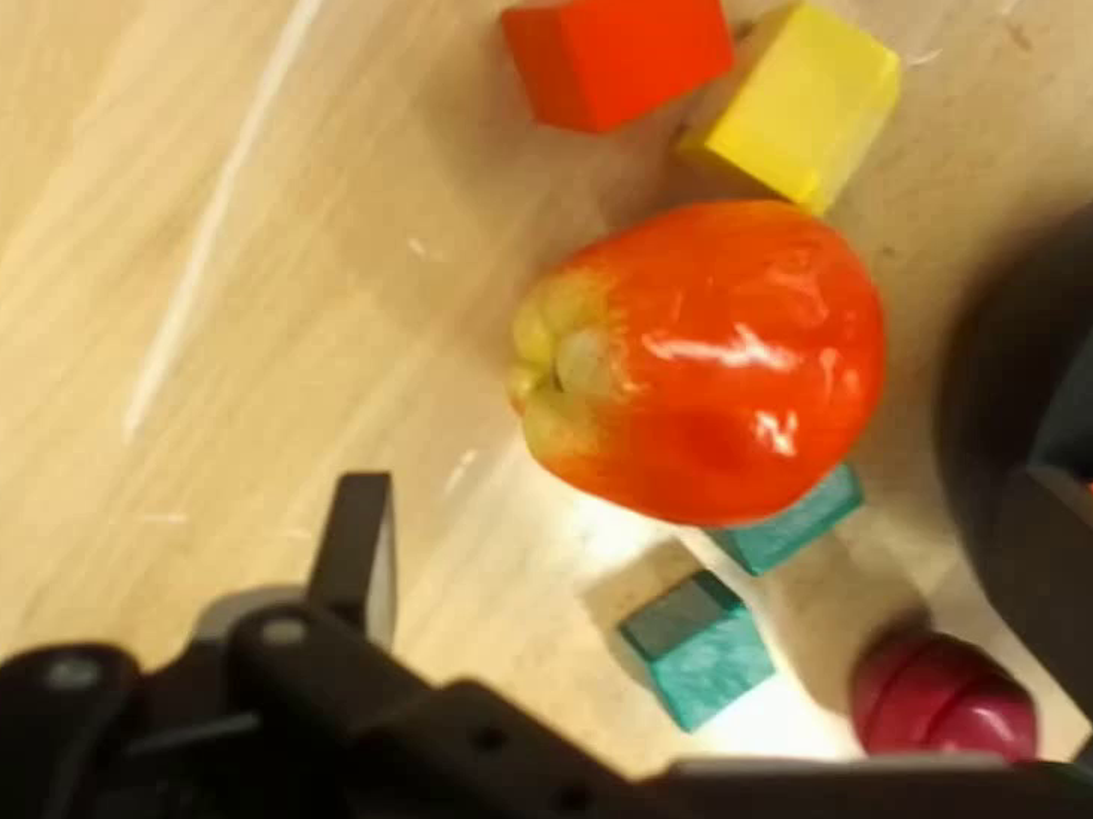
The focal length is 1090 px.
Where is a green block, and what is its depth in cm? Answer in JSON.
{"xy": [694, 638], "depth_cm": 31.5}
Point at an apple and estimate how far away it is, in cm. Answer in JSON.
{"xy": [694, 384], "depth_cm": 21.2}
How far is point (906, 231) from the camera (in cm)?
31.5
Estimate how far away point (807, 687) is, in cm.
37.0
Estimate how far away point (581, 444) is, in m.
0.23
